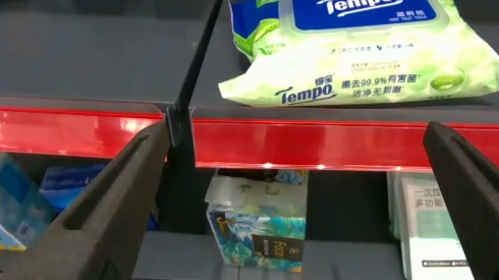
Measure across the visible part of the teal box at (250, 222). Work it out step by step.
Real size ≈ 13.4 cm
Edge pixels: (209, 222), (305, 224)
Size in pixels = √((305 - 209)² + (224 - 222)²) = 96 px
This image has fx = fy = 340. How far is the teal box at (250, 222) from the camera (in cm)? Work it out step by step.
Depth = focal length · real size / size in pixels = 340 · 13.4 / 96 = 47.5 cm
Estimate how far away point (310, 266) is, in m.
0.583
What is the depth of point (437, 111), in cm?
23.7
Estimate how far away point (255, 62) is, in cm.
21.9
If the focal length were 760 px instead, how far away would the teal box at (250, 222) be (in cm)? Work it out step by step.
Depth = focal length · real size / size in pixels = 760 · 13.4 / 96 = 106.1 cm
